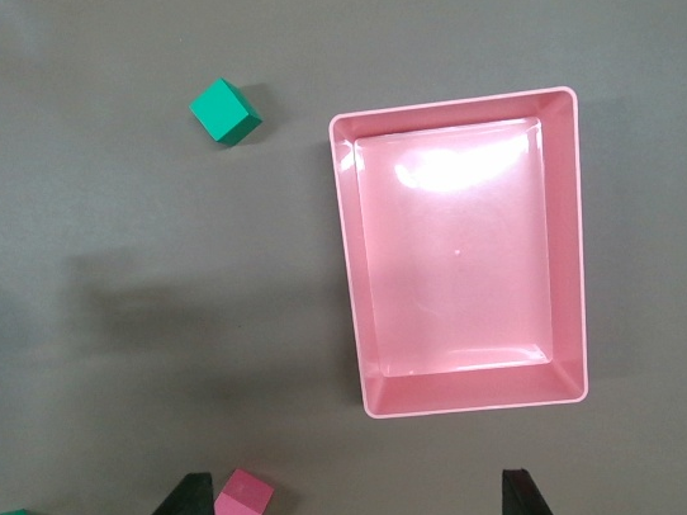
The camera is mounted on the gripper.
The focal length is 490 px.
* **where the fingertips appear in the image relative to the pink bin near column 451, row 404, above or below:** below
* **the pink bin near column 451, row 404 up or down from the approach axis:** down
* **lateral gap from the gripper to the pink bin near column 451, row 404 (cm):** right by 8.2
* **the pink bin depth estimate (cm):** 54.6
